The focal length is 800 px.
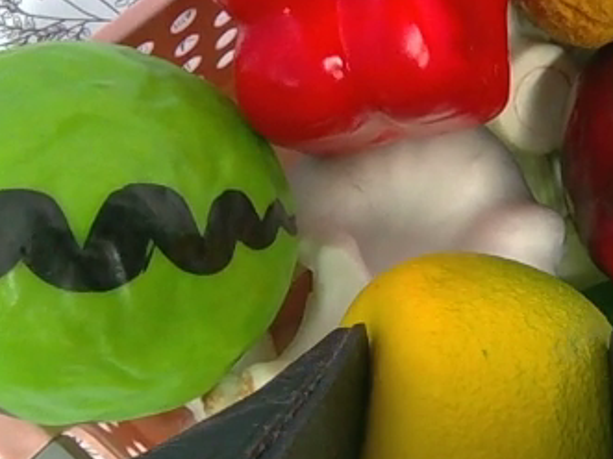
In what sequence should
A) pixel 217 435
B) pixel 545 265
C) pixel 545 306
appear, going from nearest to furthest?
pixel 217 435
pixel 545 306
pixel 545 265

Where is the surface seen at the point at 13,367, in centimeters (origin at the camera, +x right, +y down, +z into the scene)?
(-5.0, 2.4, 15.5)

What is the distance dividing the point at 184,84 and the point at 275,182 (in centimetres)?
2.7

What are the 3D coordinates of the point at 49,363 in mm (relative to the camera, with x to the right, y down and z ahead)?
(-44, 24, 153)

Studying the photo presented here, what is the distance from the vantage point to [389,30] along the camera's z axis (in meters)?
0.16

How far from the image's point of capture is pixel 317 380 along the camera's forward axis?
11.5 cm

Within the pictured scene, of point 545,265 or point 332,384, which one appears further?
point 545,265

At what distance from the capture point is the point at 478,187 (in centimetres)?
20.2

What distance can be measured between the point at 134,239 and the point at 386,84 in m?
0.06

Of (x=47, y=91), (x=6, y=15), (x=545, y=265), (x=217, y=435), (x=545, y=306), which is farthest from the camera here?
(x=6, y=15)

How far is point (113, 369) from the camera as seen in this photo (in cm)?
15.6

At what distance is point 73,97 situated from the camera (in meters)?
0.16

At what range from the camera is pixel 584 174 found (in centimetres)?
19.5

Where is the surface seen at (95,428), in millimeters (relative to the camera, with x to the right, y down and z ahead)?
(-49, 48, 207)

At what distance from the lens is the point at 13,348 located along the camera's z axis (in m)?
0.15

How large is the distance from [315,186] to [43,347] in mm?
78

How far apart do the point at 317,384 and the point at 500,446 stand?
0.03 m

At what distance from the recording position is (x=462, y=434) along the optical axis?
0.403ft

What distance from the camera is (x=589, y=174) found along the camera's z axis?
19.3 centimetres

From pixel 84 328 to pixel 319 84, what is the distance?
0.06m

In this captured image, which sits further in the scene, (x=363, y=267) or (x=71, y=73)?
(x=363, y=267)
